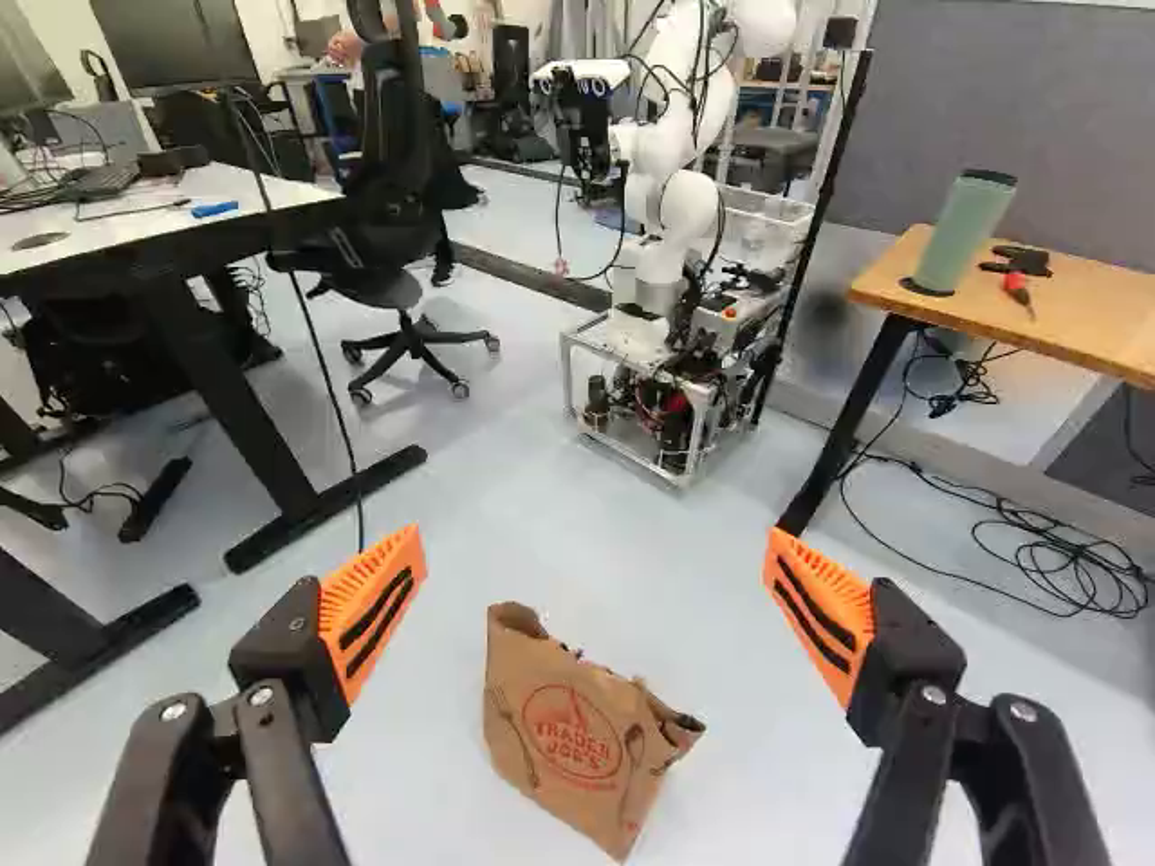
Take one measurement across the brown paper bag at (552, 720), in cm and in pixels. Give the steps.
Actual size ≈ 33.1 cm
Edge pixels: (483, 675), (659, 791)
Size in the image = √((659 - 483)² + (791 - 675)²) = 211 px
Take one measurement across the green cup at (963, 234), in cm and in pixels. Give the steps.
Actual size ≈ 8.2 cm
Edge pixels: (937, 220), (982, 244)
Size in the image = √((982 - 937)² + (244 - 220)²) = 51 px
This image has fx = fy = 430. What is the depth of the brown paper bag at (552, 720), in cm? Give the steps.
Distance from the camera = focal length × actual size / size in the image = 430 × 33.1 / 211 = 67.5 cm
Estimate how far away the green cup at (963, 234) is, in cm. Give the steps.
Distance from the camera = focal length × actual size / size in the image = 430 × 8.2 / 51 = 69.1 cm
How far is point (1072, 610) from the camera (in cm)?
104.8
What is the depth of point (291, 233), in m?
0.866
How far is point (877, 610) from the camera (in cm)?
12.7
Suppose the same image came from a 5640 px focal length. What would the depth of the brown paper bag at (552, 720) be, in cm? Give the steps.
Distance from the camera = focal length × actual size / size in the image = 5640 × 33.1 / 211 = 884.8 cm
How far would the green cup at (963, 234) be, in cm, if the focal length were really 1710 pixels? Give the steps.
Distance from the camera = focal length × actual size / size in the image = 1710 × 8.2 / 51 = 274.9 cm
